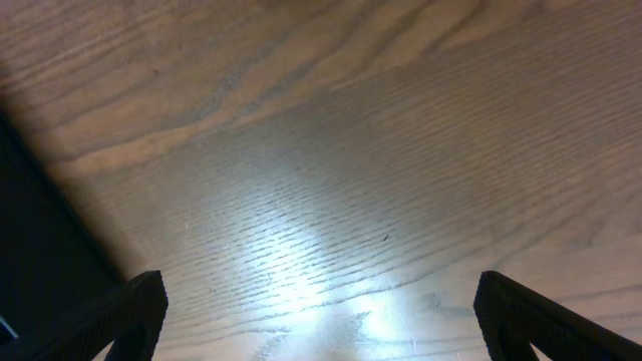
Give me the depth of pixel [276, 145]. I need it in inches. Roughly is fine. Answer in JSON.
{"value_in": 9}
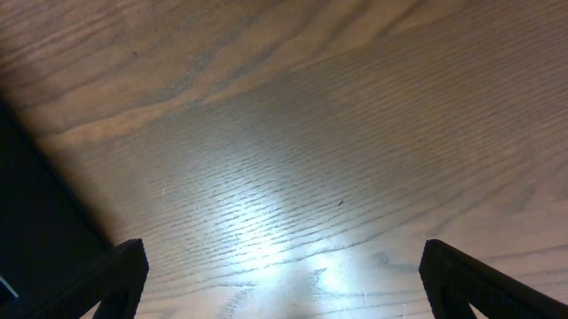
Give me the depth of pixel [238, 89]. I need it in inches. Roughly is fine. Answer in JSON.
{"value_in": 9}
